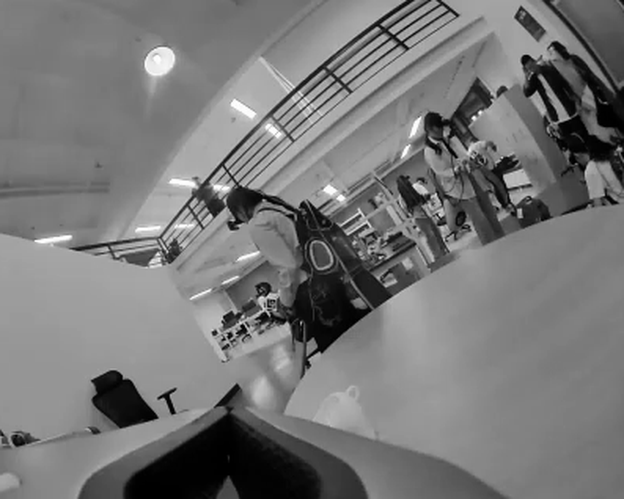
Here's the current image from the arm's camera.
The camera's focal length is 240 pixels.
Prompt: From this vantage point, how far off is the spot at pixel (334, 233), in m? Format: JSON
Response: {"value_m": 1.25}

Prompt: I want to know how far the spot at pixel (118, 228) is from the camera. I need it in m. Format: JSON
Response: {"value_m": 5.03}

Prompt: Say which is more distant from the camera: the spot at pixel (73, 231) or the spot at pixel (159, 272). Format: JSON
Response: {"value": "spot at pixel (73, 231)"}

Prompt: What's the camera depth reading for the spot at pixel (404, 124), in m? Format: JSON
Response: {"value_m": 4.10}

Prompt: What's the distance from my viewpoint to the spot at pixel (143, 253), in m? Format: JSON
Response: {"value_m": 4.26}

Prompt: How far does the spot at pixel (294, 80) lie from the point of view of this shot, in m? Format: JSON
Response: {"value_m": 3.73}

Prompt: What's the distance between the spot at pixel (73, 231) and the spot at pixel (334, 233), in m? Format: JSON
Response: {"value_m": 6.54}

